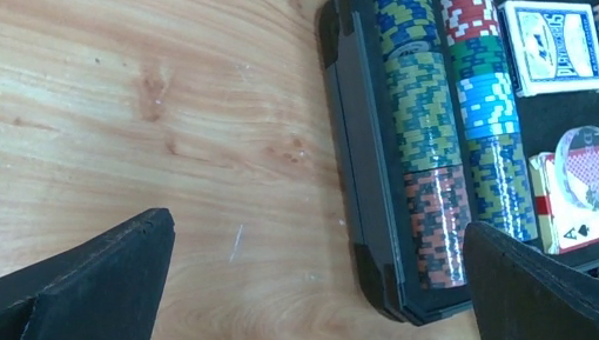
* **distance from pixel (96, 258) to pixel (301, 15) (mm):** 264
* **pixel (397, 24) depth estimate (mm):** 290
* **pixel (96, 258) depth estimate (mm):** 104
* **lens-to-pixel (258, 38) distance (mm):** 320
* **measured depth of pixel (207, 138) (mm):** 299
* **pixel (519, 55) depth (mm):** 334
* **pixel (223, 40) distance from viewpoint (mm):** 310
* **pixel (301, 15) camera distance (mm):** 335
